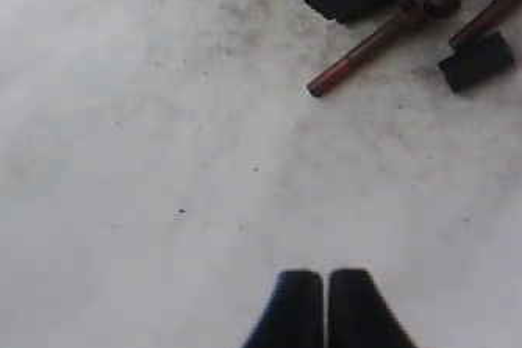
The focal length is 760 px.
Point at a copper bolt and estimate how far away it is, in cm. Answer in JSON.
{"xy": [408, 17], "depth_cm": 40.4}
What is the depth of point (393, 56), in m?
0.412
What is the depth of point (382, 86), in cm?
40.8
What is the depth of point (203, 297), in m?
0.400
